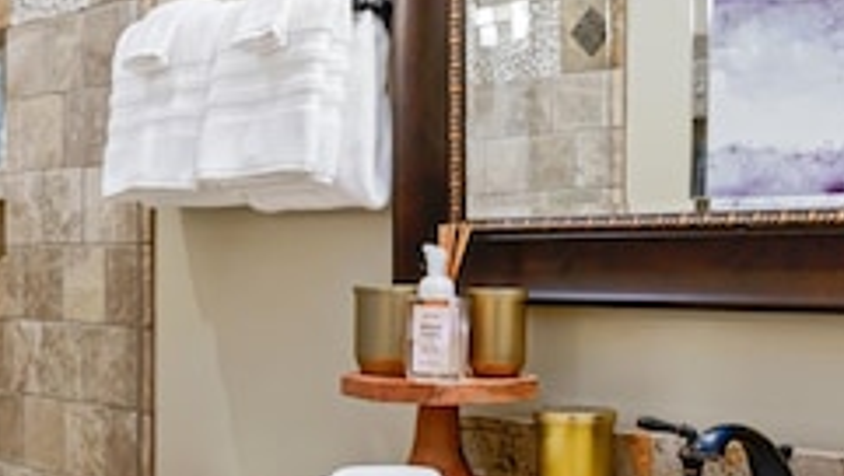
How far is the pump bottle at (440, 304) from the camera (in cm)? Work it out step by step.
Edges: (437, 243), (437, 382)
Physical span ≈ 18.2 cm
Span in pixels = 382 - 243 = 139 px
Focal length ≈ 1330 px
Distance = focal length * physical span / span in pixels = 1330 * 18.2 / 139 = 174.1 cm
